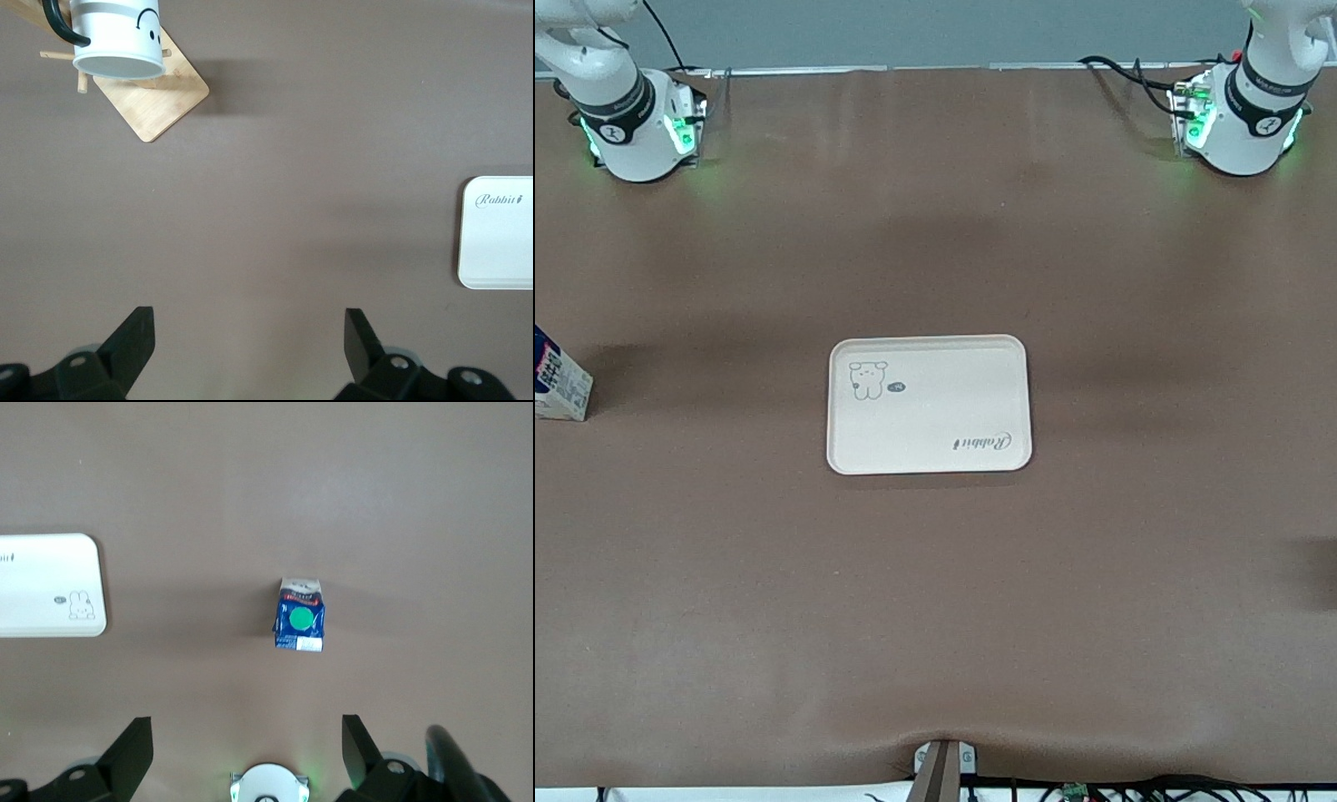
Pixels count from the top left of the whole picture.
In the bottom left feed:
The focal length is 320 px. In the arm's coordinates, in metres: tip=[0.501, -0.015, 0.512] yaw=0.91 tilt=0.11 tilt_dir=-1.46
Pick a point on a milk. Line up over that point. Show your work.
Milk: pixel (300, 625)
Where the gripper would land: (278, 593)
Gap right in the image ≈ 0.035 m
Gap up in the image ≈ -0.034 m
Image right, in the arm's axes = (cos(yaw), sin(yaw)) = (cos(0.91), sin(0.91)) = (0.614, 0.790)
Image up, in the arm's axes = (-sin(yaw), cos(yaw)) = (-0.790, 0.614)
Move = gap right * image right + gap up * image up = 0.035 * (0.614, 0.790) + (-0.034) * (-0.790, 0.614) = (0.048, 0.007) m
Goal = tip + move = (0.501, -0.015) + (0.048, 0.007) = (0.549, -0.008) m
Length of the move = sqrt(0.048^2 + 0.007^2) = 0.049 m
Lined up to begin with (within 0.02 m)? 0.049 >= 0.02, so no
